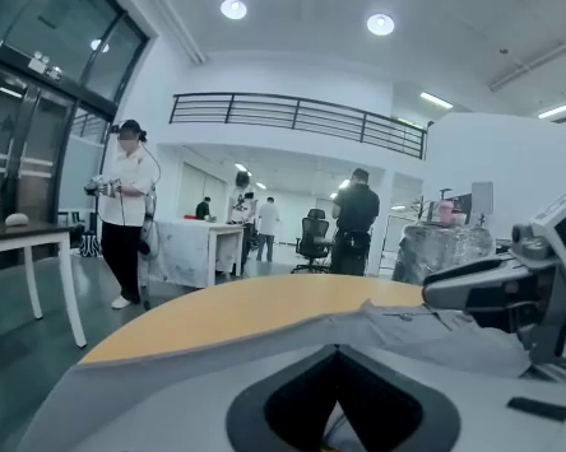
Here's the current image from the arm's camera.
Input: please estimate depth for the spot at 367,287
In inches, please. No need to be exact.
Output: Its depth is about 22 inches.
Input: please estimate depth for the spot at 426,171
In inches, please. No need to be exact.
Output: Its depth is about 135 inches.
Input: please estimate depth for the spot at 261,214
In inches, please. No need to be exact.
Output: Its depth is about 193 inches.
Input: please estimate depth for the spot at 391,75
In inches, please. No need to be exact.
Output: Its depth is about 149 inches.
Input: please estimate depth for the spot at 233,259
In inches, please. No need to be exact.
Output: Its depth is about 114 inches.
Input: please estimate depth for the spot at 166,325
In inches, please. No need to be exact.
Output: Its depth is about 11 inches.
